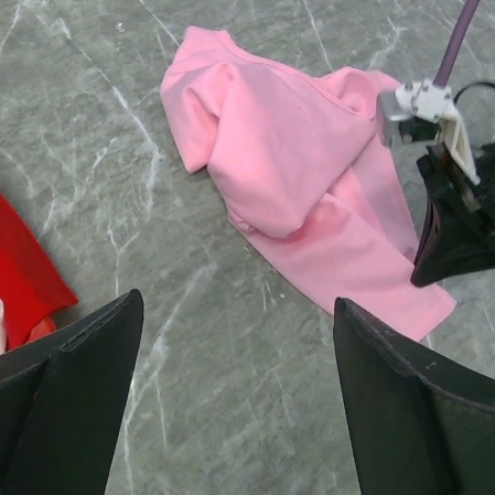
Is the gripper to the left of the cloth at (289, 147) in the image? yes
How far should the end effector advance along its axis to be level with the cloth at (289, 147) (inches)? 10.0 in ahead.
